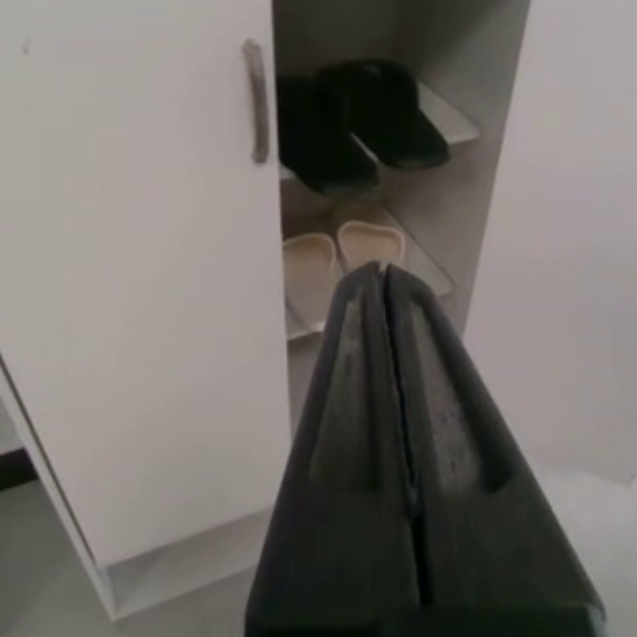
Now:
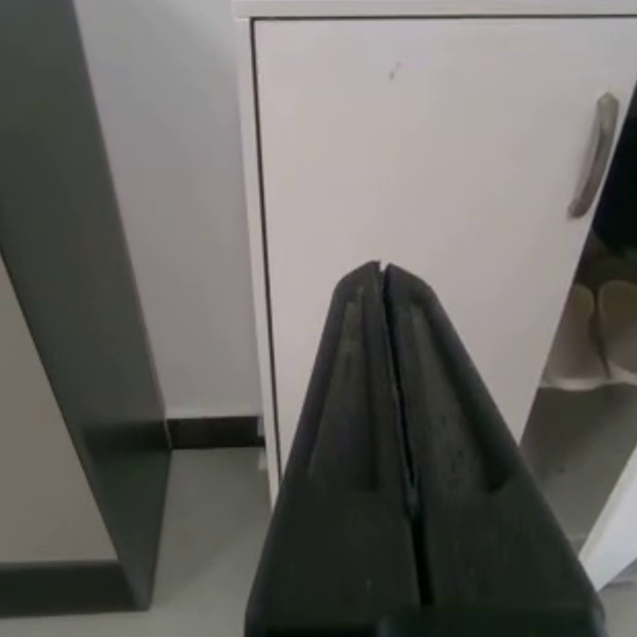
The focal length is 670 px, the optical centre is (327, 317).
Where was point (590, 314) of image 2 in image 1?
[336, 258]
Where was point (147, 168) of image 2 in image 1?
out of view
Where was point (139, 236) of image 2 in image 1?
out of view
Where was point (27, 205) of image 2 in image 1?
out of view
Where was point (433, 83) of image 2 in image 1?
[70, 52]
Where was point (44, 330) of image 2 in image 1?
out of view
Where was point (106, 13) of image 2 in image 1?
out of view
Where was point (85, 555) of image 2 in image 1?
out of view
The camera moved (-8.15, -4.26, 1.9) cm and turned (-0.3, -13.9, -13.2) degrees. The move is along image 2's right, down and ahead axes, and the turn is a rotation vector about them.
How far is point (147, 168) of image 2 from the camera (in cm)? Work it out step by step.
Match in image 1: out of view, so can't triangulate
Depth ≈ 74.1 cm
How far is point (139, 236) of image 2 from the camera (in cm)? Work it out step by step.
Match in image 1: out of view, so can't triangulate
Depth ≈ 79.9 cm
